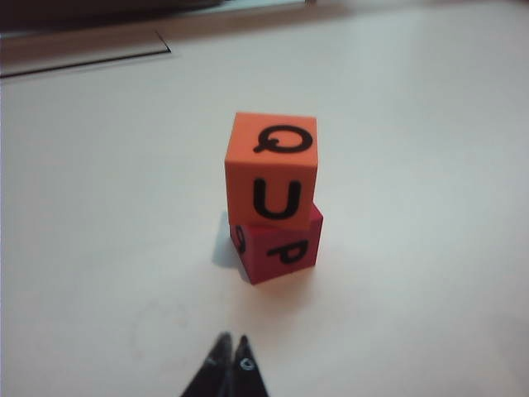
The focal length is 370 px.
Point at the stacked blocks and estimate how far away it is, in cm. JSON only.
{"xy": [273, 199], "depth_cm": 22.4}
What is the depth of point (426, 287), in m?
0.272
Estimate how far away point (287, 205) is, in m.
0.227
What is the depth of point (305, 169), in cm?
20.8
